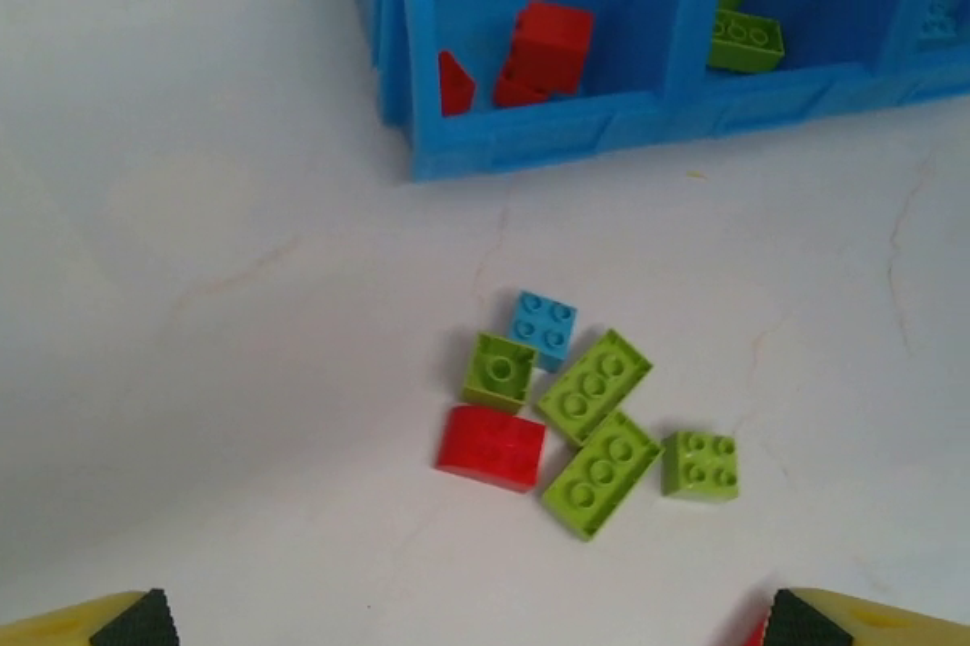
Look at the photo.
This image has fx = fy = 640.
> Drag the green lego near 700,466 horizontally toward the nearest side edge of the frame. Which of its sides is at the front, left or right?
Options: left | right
right
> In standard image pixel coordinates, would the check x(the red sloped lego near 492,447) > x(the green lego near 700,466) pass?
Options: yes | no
no
